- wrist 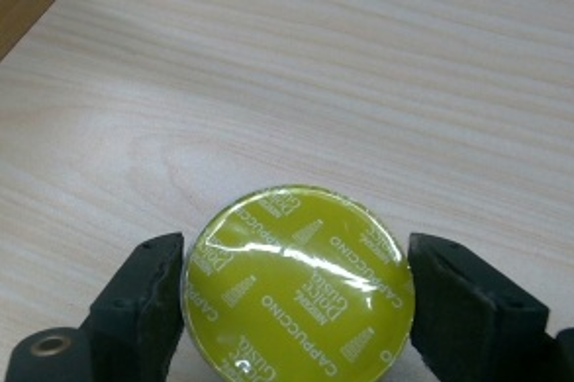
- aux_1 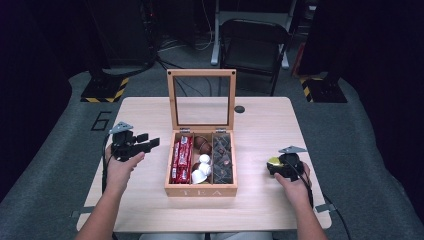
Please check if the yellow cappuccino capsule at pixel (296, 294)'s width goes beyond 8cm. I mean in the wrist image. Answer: No.
